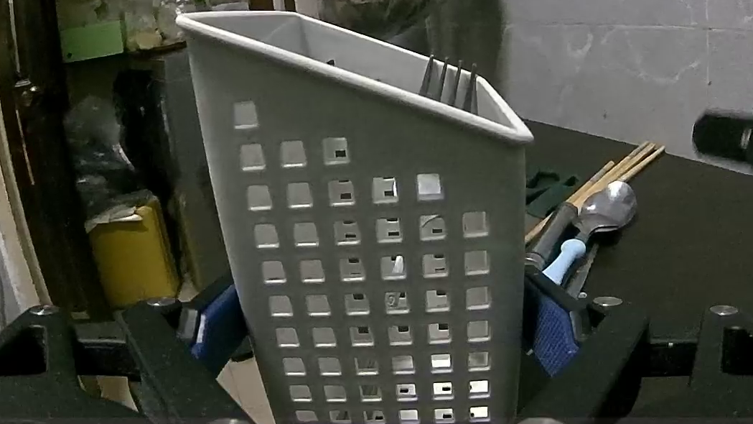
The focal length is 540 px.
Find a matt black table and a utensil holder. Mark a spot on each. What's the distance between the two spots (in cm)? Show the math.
Matt black table: pixel (738, 228), depth ≈ 35.1 cm
Utensil holder: pixel (372, 228), depth ≈ 10.6 cm
Gap in the image plane ≈ 27.8 cm
Depth gap = 35.1 - 10.6 = 24.5 cm
Straight-line distance = √(gap in the image plane² + depth gap²) = √(27.8² + 24.5²) = 37.1 cm
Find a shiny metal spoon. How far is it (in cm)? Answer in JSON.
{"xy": [609, 206], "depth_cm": 38.4}
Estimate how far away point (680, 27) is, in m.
0.51
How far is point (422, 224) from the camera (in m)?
0.11
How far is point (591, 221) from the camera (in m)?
0.37
